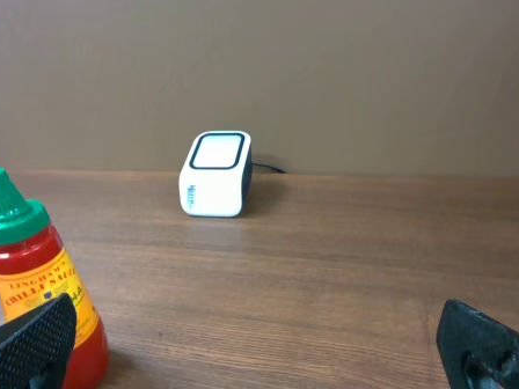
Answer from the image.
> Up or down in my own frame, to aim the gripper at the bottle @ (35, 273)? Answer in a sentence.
Shift down.
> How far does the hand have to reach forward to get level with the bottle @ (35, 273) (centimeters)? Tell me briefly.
Still 12.2 cm.
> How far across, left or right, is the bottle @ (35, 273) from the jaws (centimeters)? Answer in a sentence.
It comes to 14.5 cm to the left.
